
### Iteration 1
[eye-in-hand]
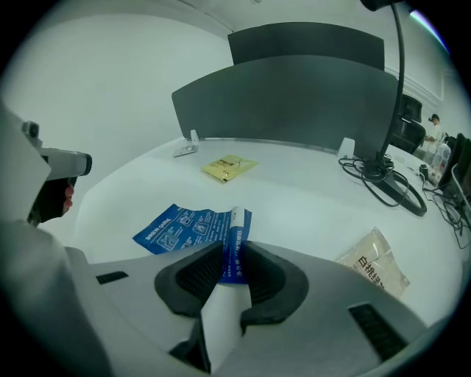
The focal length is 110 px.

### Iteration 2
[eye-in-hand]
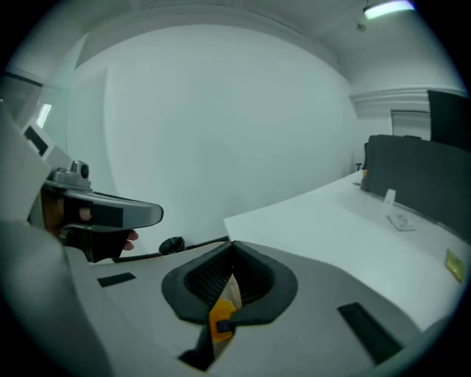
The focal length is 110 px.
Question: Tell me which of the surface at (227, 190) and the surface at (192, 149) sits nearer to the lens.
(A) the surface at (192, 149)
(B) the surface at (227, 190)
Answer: (A) the surface at (192, 149)

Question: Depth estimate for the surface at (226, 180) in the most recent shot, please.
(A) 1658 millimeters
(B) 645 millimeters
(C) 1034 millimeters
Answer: (C) 1034 millimeters

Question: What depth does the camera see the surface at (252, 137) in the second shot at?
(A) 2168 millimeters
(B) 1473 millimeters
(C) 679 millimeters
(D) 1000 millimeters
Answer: (D) 1000 millimeters

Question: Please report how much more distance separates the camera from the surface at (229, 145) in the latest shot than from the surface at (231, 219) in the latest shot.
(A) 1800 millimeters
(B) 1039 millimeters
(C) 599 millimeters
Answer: (C) 599 millimeters

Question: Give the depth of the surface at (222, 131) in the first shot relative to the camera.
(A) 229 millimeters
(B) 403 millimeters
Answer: (B) 403 millimeters

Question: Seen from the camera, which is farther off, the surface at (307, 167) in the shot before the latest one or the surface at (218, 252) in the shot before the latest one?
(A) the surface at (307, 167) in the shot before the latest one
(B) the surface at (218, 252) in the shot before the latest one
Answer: (A) the surface at (307, 167) in the shot before the latest one

